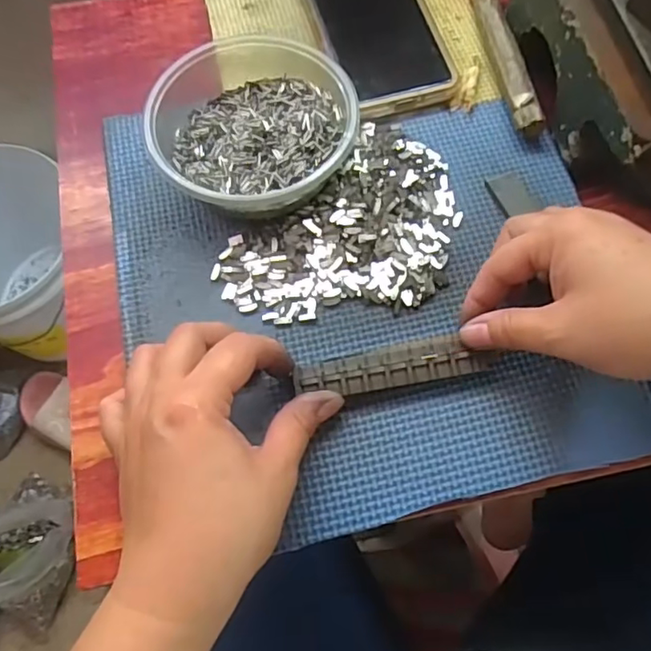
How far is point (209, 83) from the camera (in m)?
0.31
